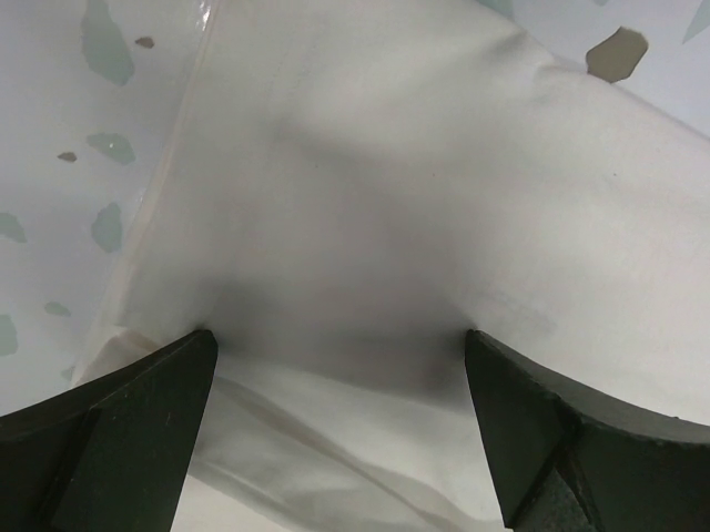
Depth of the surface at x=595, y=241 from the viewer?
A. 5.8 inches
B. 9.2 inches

A

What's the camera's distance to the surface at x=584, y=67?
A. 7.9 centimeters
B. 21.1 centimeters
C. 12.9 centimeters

C

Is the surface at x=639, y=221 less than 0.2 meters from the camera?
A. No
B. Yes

B

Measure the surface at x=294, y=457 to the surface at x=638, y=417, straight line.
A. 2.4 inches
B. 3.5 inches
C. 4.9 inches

C

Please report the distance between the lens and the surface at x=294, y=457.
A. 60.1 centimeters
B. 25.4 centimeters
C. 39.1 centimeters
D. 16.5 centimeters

D

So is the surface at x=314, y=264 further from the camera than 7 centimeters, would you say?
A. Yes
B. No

A

